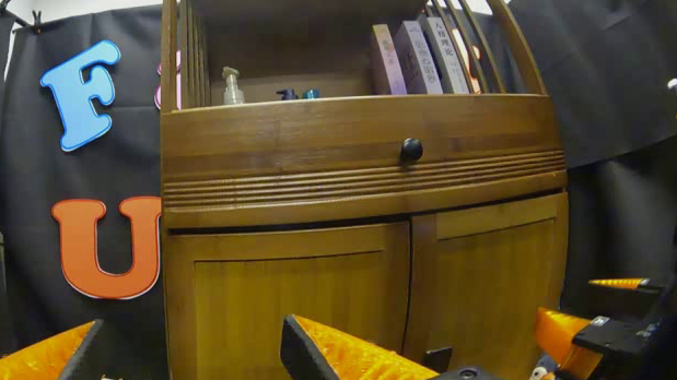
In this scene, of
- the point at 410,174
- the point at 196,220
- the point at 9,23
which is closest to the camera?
the point at 196,220

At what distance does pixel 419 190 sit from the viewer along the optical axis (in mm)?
381

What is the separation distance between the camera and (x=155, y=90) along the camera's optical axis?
2.474ft

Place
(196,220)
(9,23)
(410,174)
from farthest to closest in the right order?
1. (9,23)
2. (410,174)
3. (196,220)

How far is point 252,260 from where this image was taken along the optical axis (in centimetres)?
33.9

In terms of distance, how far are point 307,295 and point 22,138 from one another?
797 millimetres

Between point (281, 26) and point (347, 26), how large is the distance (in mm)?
161

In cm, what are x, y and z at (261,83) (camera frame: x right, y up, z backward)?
(-16.1, 27.2, -73.9)

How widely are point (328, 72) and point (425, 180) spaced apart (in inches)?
19.71

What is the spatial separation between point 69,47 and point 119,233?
618 mm

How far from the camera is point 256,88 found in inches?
28.88

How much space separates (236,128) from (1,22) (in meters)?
0.88

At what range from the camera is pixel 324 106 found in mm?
373

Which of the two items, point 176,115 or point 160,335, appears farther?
point 160,335

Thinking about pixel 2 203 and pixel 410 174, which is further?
pixel 2 203

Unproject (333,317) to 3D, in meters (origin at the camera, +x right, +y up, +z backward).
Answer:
(0.004, -0.154, -0.359)

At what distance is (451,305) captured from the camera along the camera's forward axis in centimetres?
38.5

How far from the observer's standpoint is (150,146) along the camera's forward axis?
2.410 feet

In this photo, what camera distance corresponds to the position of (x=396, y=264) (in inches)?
14.77

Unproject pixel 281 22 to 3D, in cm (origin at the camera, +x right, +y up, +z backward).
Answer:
(-10.2, 43.5, -71.7)

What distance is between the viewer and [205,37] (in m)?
0.67

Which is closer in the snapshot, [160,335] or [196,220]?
[196,220]

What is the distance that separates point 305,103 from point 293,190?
0.11 metres
